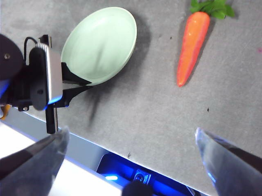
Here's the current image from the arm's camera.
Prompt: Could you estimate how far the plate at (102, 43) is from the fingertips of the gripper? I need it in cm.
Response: 34.7

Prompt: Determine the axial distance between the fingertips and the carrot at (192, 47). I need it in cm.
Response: 22.4

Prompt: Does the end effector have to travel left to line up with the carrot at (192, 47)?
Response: Nope.

